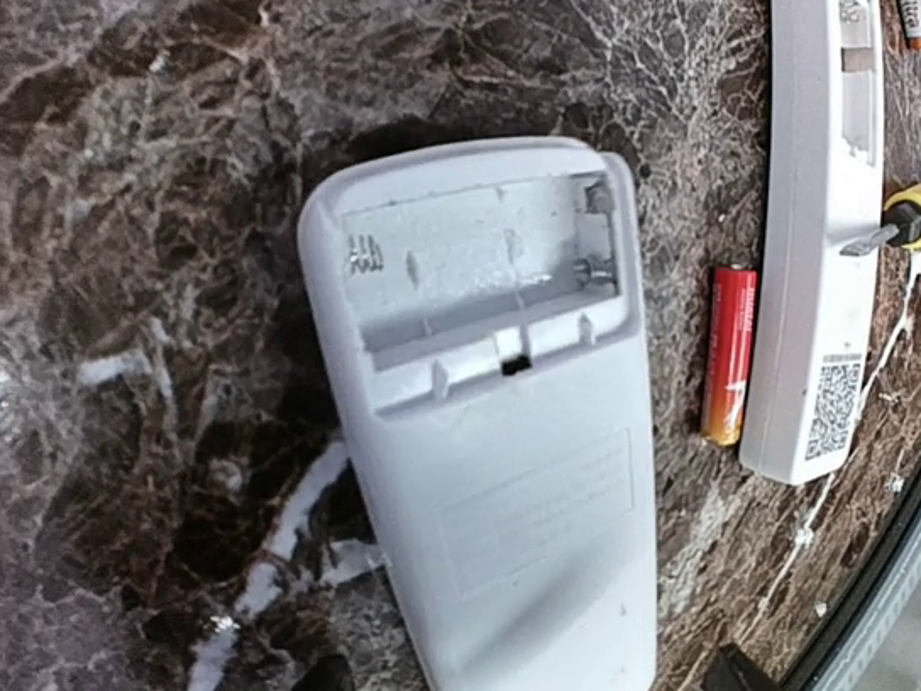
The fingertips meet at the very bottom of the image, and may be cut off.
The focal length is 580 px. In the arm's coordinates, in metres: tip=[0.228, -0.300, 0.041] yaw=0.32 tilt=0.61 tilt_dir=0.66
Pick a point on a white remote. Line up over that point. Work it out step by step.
White remote: at (500, 475)
Where the gripper would land: (507, 657)
Error right in the picture ≈ -0.001 m
Error up in the picture ≈ 0.039 m
Picture right, in the arm's axes = (cos(yaw), sin(yaw)) = (cos(0.32), sin(0.32)) = (0.949, 0.315)
Picture up, in the arm's axes = (-sin(yaw), cos(yaw)) = (-0.315, 0.949)
Move = error right × picture right + error up × picture up = -0.001 × (0.949, 0.315) + 0.039 × (-0.315, 0.949) = (-0.013, 0.037) m
Target = tip + move = (0.228, -0.300) + (-0.013, 0.037) = (0.215, -0.263) m
Distance to move = √((-0.013)² + 0.037²) = 0.039 m
Lined up to begin with (within 0.02 m)? 0.039 ≥ 0.02, so no
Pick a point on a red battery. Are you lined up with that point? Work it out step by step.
Red battery: at (730, 356)
Where the gripper would land: (507, 657)
Error right in the picture ≈ 0.070 m
Error up in the picture ≈ 0.047 m
Picture right, in the arm's axes = (cos(yaw), sin(yaw)) = (cos(0.32), sin(0.32)) = (0.949, 0.315)
Picture up, in the arm's axes = (-sin(yaw), cos(yaw)) = (-0.315, 0.949)
Move = error right × picture right + error up × picture up = 0.070 × (0.949, 0.315) + 0.047 × (-0.315, 0.949) = (0.052, 0.067) m
Target = tip + move = (0.228, -0.300) + (0.052, 0.067) = (0.280, -0.233) m
Distance to move = √(0.052² + 0.067²) = 0.085 m
Lined up (within 0.02 m)? 0.085 ≥ 0.02, so no
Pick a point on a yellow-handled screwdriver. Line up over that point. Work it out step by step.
Yellow-handled screwdriver: at (920, 212)
Where the gripper would land: (507, 657)
Error right in the picture ≈ 0.147 m
Error up in the picture ≈ 0.087 m
Picture right, in the arm's axes = (cos(yaw), sin(yaw)) = (cos(0.32), sin(0.32)) = (0.949, 0.315)
Picture up, in the arm's axes = (-sin(yaw), cos(yaw)) = (-0.315, 0.949)
Move = error right × picture right + error up × picture up = 0.147 × (0.949, 0.315) + 0.087 × (-0.315, 0.949) = (0.112, 0.129) m
Target = tip + move = (0.228, -0.300) + (0.112, 0.129) = (0.340, -0.171) m
Distance to move = √(0.112² + 0.129²) = 0.171 m
Lined up to begin with (within 0.02 m)? 0.171 ≥ 0.02, so no
